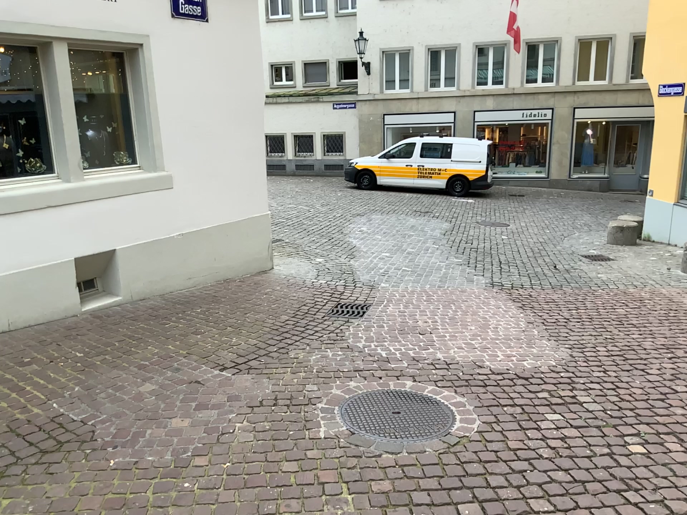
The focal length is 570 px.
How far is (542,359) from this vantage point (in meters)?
4.45

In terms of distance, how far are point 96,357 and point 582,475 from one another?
3.43 metres

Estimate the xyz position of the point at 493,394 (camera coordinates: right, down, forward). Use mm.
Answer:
(1038, 909, 3793)

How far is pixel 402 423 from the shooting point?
3.36 metres

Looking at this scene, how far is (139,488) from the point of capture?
268 centimetres

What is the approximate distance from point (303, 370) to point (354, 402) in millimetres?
633

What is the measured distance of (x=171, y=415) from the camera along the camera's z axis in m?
3.43

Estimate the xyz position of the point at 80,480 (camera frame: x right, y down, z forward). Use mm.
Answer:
(-1234, 1067, 2736)

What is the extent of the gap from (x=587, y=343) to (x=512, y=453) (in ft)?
7.11

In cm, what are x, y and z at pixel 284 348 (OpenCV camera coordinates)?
(-43, 73, 459)

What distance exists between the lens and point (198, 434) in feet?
10.5

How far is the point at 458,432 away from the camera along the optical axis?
3264 millimetres

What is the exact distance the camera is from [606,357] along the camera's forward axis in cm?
450

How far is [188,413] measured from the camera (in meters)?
3.46

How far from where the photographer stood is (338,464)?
291 centimetres

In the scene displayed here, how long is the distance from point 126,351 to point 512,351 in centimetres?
308
